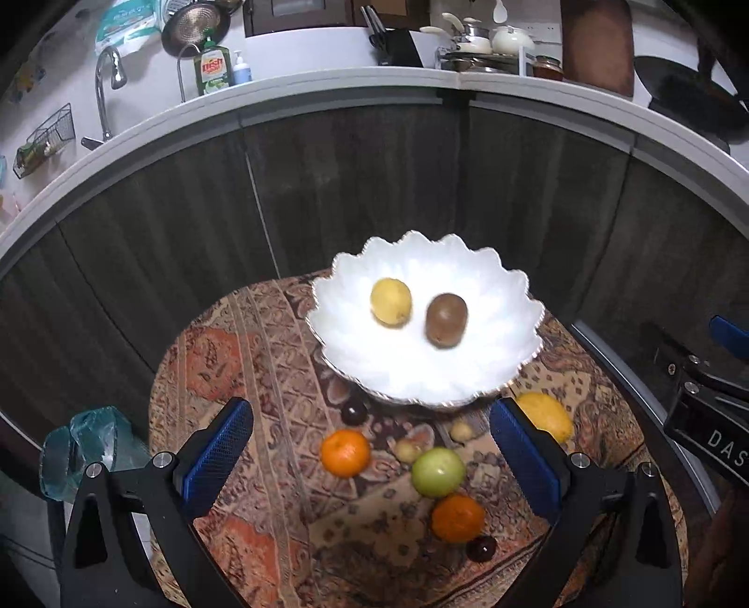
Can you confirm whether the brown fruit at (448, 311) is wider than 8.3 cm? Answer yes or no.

no

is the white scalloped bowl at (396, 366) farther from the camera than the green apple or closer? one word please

farther

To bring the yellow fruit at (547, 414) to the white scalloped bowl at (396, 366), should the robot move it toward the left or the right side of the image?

left

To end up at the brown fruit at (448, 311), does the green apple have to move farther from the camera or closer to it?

farther

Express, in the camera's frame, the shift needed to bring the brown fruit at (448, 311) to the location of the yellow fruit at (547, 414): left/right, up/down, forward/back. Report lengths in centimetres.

right by 9.3 cm, then down by 10.6 cm, then back by 7.5 cm

